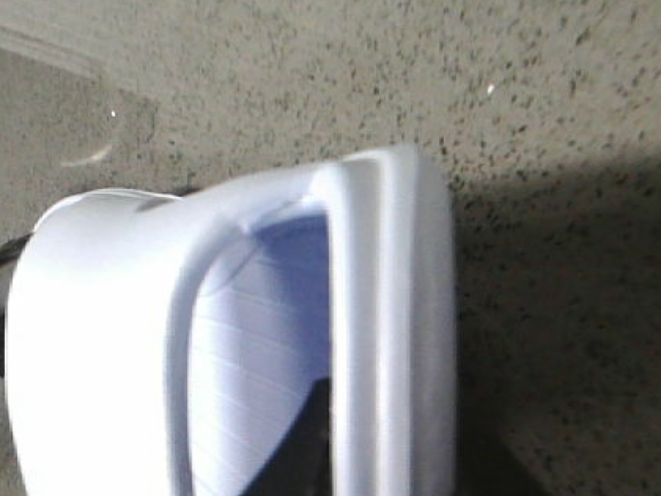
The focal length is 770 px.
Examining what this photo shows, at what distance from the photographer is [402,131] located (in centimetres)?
24.9

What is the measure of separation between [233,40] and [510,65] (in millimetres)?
173

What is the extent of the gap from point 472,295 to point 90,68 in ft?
1.216

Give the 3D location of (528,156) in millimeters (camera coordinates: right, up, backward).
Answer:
(53, 25, -206)

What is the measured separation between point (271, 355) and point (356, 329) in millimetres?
76

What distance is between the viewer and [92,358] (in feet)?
0.492

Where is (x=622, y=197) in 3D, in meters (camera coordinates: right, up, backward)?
(0.069, 0.012, -0.181)

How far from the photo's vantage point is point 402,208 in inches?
3.62

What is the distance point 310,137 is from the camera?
290 millimetres

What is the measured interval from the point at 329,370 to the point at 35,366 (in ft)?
0.209

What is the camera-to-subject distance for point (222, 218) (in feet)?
0.404

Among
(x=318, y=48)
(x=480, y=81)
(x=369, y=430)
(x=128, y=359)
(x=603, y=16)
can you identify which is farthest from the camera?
(x=318, y=48)

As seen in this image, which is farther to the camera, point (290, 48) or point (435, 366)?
point (290, 48)

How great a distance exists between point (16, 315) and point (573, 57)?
152mm

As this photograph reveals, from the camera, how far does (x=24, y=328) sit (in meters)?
0.178

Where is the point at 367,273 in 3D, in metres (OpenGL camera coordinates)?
(0.004, -0.003, -0.088)

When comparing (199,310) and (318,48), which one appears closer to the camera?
(199,310)

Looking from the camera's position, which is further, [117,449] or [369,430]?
[117,449]

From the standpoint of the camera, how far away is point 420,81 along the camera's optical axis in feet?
0.809

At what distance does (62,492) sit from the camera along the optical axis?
17.3 centimetres

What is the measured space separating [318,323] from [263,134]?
7.02 inches

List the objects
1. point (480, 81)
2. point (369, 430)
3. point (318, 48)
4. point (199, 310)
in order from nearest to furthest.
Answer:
point (369, 430)
point (199, 310)
point (480, 81)
point (318, 48)

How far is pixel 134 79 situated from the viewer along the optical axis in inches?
17.34
